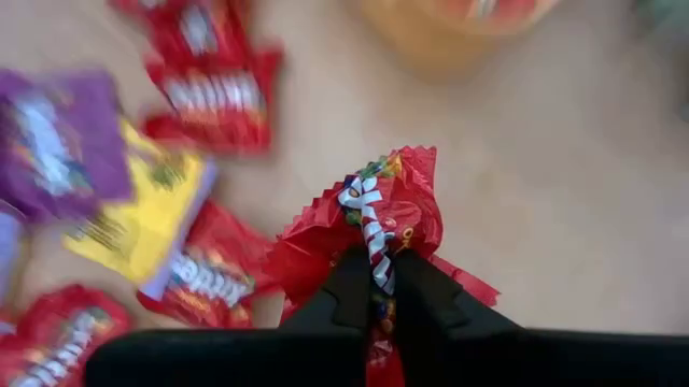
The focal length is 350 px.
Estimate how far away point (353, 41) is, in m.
0.212
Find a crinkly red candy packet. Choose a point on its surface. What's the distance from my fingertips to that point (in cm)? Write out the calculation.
Where the fingertips would meet: pixel (377, 255), depth ~ 10.9 cm
Crinkly red candy packet: pixel (216, 280), depth ~ 18.7 cm
Forward = object depth - fingertip depth = 18.7 - 10.9 = 7.8 cm
Right of the fingertips ~ -7.9 cm
Down from the fingertips ~ 2.7 cm
Distance = sqrt(forward**2 + right**2 + down**2) = sqrt(7.8**2 + (-7.9)**2 + 2.7**2) = 11.4 cm
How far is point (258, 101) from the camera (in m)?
0.194
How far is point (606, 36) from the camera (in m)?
0.216
